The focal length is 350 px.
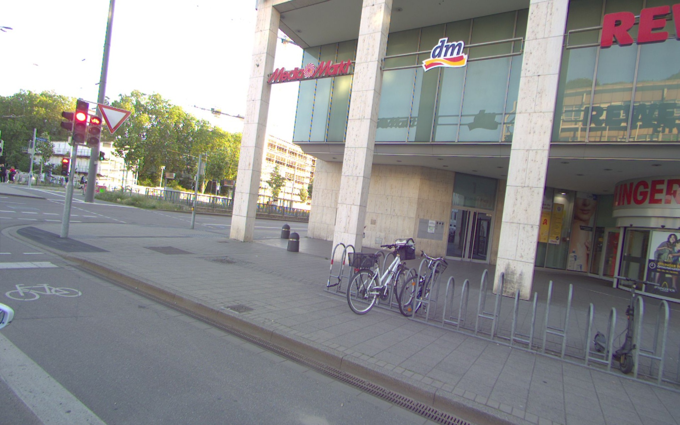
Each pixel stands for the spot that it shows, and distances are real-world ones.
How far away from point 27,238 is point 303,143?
35.9 feet

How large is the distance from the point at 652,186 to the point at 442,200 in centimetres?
764

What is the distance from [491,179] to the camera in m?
17.7

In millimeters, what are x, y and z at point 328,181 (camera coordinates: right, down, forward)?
(-745, -2137, 19156)

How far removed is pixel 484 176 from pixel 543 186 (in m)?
8.87

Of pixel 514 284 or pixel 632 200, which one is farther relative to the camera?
pixel 632 200

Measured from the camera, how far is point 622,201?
1379 centimetres

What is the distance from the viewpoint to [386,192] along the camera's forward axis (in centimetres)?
1755

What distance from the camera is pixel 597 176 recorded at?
536 inches

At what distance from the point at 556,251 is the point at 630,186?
8.20 meters

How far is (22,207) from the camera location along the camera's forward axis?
15.4 meters

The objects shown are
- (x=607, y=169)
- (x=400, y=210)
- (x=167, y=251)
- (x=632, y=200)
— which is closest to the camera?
(x=167, y=251)

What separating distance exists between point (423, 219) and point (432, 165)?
2463mm

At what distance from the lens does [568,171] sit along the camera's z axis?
13.4 m

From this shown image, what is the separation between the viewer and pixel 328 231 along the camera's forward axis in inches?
748

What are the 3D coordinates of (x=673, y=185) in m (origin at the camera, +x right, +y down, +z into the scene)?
(11.20, -1.20, 11.81)

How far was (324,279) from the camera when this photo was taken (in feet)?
28.0

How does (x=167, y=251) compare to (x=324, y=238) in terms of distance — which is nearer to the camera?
(x=167, y=251)

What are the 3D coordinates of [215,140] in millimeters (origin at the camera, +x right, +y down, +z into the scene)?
(-27558, -17234, 76266)

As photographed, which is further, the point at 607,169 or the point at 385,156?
the point at 385,156

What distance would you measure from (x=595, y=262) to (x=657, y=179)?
7492 mm

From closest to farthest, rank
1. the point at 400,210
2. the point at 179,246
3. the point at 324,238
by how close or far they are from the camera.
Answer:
the point at 179,246
the point at 400,210
the point at 324,238

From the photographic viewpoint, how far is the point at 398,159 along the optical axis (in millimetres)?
15539
